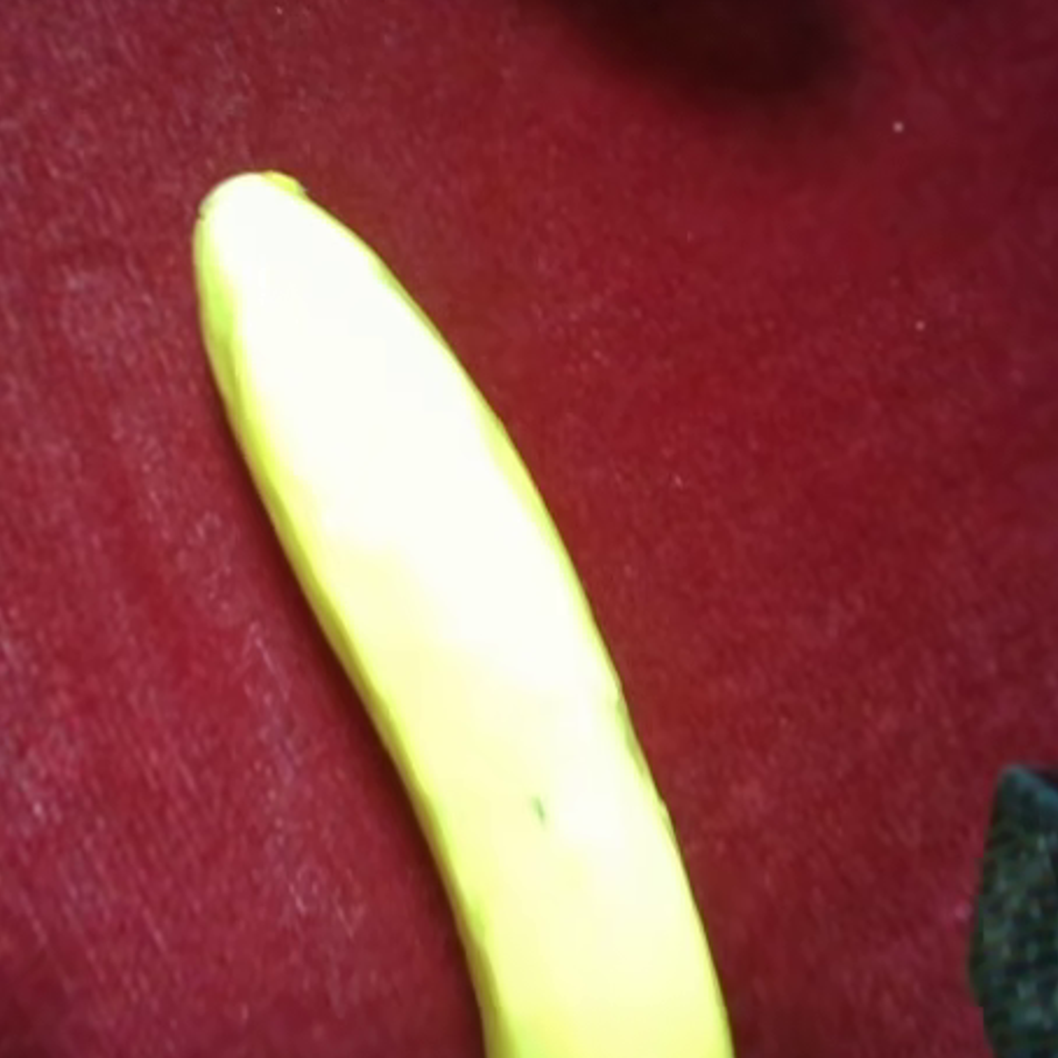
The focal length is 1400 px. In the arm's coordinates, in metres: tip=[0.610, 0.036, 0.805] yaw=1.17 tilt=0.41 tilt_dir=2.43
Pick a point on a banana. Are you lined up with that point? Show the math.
Banana: pixel (434, 639)
Spot straight below the gripper: (337, 740)
Error right in the picture ≈ 0.009 m
Error up in the picture ≈ 0.017 m
Picture right, in the arm's axes = (cos(yaw), sin(yaw)) = (cos(1.17), sin(1.17)) = (0.390, 0.921)
Picture up, in the arm's axes = (-sin(yaw), cos(yaw)) = (-0.921, 0.390)
Move = error right × picture right + error up × picture up = 0.009 × (0.390, 0.921) + 0.017 × (-0.921, 0.390) = (-0.012, 0.015) m
Goal = tip + move = (0.610, 0.036) + (-0.012, 0.015) = (0.598, 0.051) m
Length of the move = √((-0.012)² + 0.015²) = 0.019 m
Lined up (within 0.02 m)? 0.019 < 0.02, so yes
